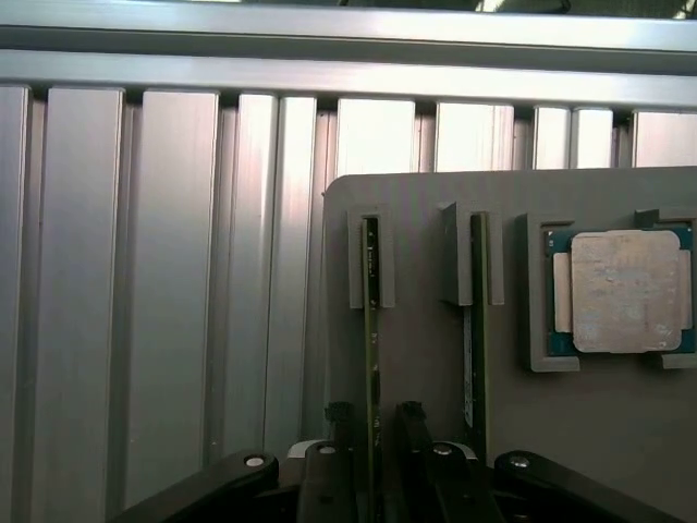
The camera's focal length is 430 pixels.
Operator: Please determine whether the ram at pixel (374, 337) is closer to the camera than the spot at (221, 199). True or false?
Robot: true
